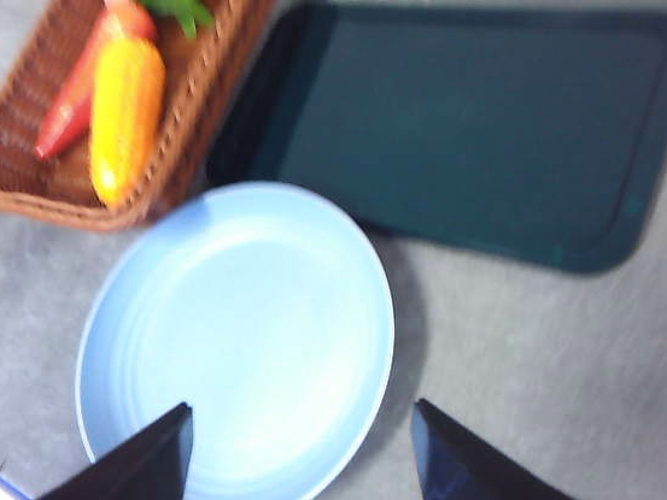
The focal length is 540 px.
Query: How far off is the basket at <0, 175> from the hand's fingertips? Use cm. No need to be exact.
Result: 37
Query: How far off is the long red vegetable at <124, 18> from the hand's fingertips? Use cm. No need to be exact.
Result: 40
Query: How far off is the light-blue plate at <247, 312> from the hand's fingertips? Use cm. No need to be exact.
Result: 21
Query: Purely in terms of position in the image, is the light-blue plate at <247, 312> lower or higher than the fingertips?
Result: higher
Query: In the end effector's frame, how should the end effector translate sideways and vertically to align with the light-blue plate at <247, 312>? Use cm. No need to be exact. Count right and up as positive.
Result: -3, -6
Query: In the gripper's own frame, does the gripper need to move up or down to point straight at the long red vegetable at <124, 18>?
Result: up
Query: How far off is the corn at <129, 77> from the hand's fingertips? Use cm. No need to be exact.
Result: 33
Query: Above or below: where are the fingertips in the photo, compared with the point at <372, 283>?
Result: below
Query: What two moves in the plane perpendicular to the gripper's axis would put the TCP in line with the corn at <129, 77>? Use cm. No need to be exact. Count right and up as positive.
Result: -12, 7
